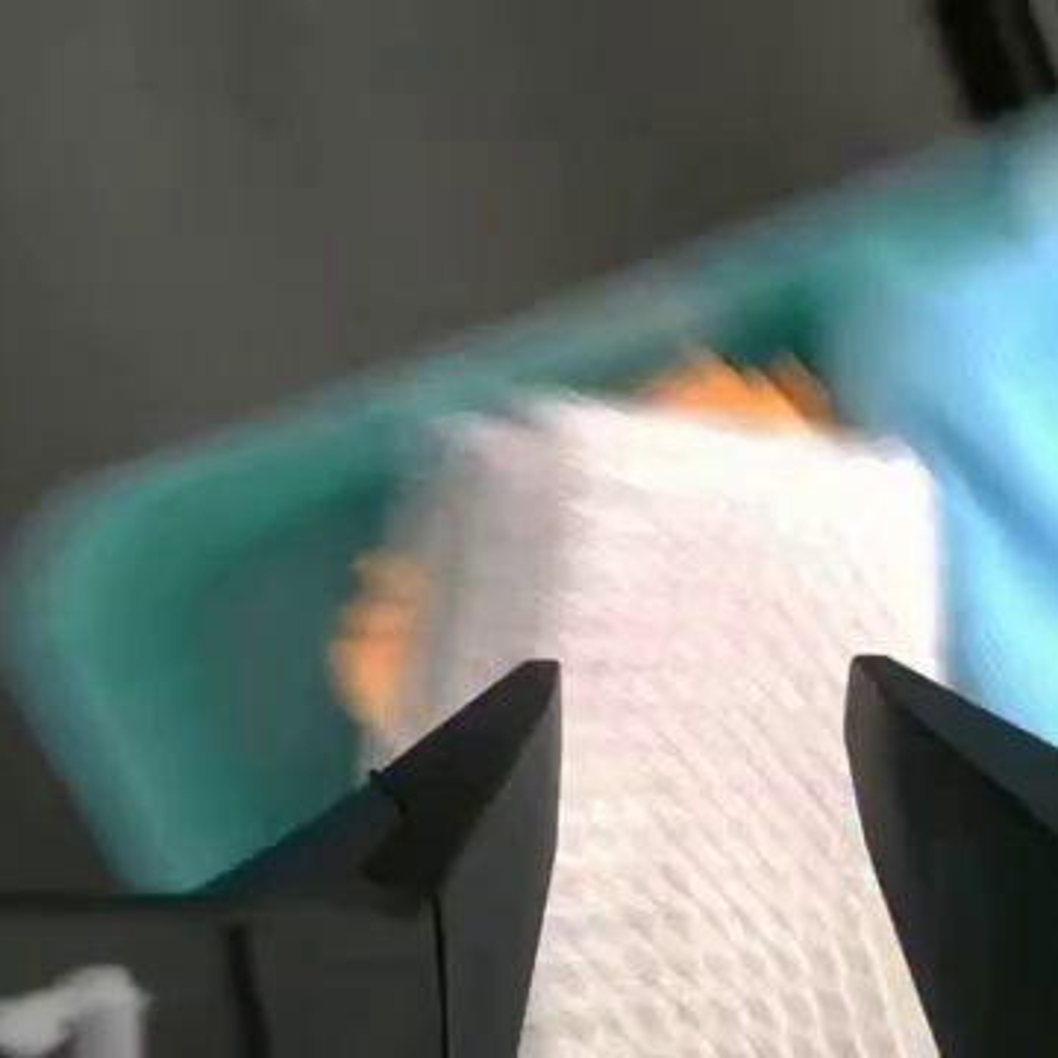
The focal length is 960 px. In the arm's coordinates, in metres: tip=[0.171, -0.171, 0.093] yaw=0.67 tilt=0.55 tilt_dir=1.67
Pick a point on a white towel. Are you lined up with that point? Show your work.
White towel: at (677, 677)
Going straight down, the gripper lands at: (508, 663)
Offset right in the picture ≈ 0.020 m
Offset up in the picture ≈ -0.001 m
Picture right, in the arm's axes = (cos(yaw), sin(yaw)) = (cos(0.67), sin(0.67)) = (0.784, 0.621)
Picture up, in the arm's axes = (-sin(yaw), cos(yaw)) = (-0.621, 0.784)
Move = offset right * picture right + offset up * picture up = 0.020 * (0.784, 0.621) + (-0.001) * (-0.621, 0.784) = (0.016, 0.012) m
New position = tip + move = (0.171, -0.171) + (0.016, 0.012) = (0.187, -0.159) m
Length of the move = sqrt(0.016^2 + 0.012^2) = 0.02000 m
Lined up (within 0.02 m)? 0.02000 >= 0.02, so no
